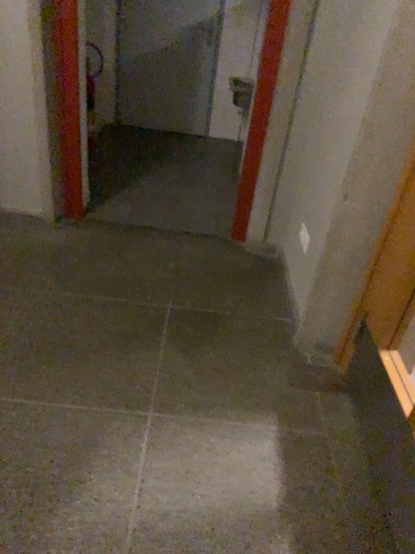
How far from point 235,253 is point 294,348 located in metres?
0.88

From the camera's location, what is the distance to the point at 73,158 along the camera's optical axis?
2.73 metres

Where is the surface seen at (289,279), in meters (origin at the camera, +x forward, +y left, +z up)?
(2.49, -0.45, -0.04)

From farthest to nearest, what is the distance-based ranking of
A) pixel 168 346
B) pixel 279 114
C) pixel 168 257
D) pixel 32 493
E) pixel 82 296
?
pixel 168 257
pixel 279 114
pixel 82 296
pixel 168 346
pixel 32 493

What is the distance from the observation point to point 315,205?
2271 millimetres

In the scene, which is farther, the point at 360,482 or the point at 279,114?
the point at 279,114

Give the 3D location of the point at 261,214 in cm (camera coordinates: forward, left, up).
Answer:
(277, -33, 34)

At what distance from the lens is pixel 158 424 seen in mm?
1675

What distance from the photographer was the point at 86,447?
1552 millimetres

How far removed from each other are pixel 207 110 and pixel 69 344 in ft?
11.4

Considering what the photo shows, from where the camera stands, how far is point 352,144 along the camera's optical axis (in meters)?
1.77

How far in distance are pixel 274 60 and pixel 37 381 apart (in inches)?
76.1

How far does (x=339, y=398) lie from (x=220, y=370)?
506mm

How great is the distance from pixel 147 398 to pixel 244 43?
3782mm

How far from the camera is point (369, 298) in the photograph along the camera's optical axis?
181cm

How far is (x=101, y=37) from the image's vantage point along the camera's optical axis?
4.06m

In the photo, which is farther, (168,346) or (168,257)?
(168,257)

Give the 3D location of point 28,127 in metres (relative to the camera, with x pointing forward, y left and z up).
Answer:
(2.53, 0.99, 0.79)

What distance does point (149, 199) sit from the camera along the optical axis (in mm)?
3338

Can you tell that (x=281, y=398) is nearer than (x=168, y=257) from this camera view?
Yes

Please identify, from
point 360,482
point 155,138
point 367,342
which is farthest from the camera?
point 155,138

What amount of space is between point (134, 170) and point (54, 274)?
1.62m

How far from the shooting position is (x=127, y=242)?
278 centimetres
